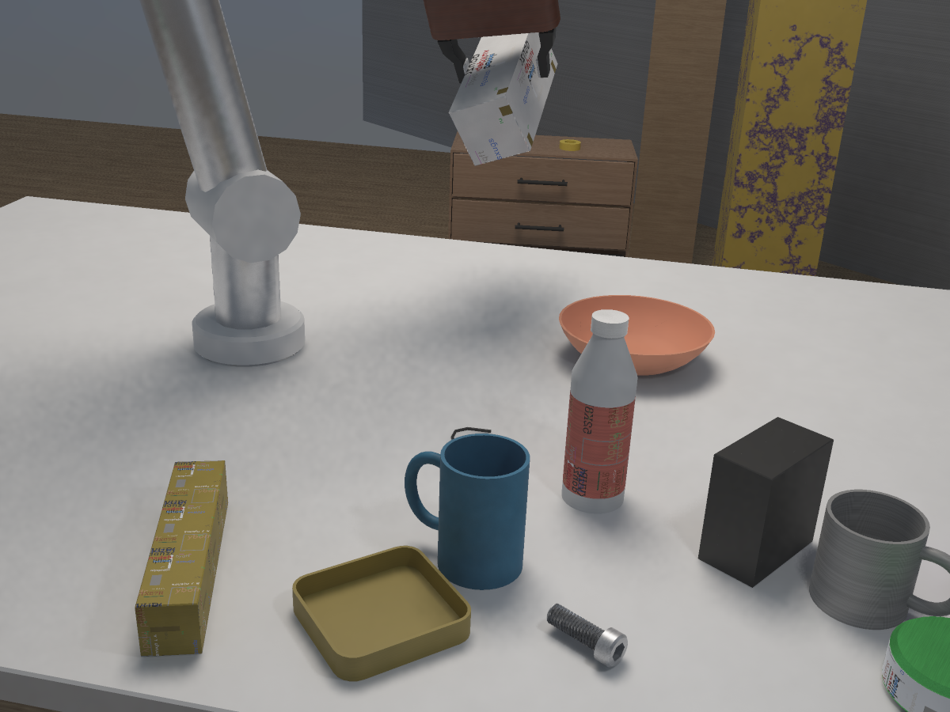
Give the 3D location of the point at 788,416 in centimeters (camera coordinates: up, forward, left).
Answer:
(-6.3, 106.2, -32.4)

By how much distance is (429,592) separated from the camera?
0.771 meters

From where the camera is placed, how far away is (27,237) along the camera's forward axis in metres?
1.487

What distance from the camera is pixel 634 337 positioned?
1218 millimetres

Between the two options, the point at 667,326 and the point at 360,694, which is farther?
the point at 667,326

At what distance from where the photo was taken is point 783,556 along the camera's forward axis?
2.689ft

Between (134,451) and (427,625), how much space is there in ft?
1.207

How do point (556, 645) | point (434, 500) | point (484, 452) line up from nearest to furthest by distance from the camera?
point (556, 645) → point (484, 452) → point (434, 500)

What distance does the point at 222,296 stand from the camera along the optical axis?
3.664 ft

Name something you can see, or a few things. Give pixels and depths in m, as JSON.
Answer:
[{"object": "mug", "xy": [476, 508], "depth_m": 0.751}]

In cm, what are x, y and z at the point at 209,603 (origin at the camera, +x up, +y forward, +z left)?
(-18.0, 74.6, 19.3)

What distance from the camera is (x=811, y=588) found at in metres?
0.787

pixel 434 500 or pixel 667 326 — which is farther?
pixel 667 326

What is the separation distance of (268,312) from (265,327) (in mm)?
18

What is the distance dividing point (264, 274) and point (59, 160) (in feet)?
14.537

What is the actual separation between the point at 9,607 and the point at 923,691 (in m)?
0.633

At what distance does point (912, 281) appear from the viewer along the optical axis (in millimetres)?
3825

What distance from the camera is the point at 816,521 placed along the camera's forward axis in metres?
0.847
